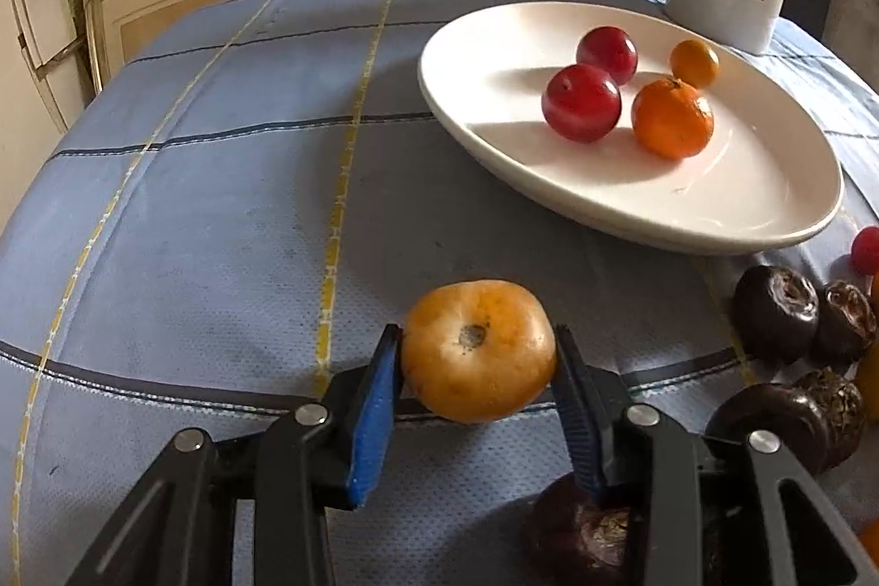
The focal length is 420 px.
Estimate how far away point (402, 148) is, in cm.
21.6
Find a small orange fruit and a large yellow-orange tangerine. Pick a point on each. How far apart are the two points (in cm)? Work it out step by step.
Small orange fruit: at (694, 64), depth ~ 24.8 cm
Large yellow-orange tangerine: at (478, 351), depth ~ 10.1 cm
Difference across the image ~ 21.3 cm
Depth difference = 24.8 - 10.1 = 14.7 cm
Distance = sqrt(difference across the image**2 + depth difference**2) = sqrt(21.3**2 + 14.7**2) = 25.9 cm
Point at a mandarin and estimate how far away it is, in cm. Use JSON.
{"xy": [672, 119], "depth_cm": 18.1}
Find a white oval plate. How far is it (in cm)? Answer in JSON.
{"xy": [754, 208], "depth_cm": 18.3}
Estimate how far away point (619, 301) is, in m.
0.156
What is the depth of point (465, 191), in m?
0.195
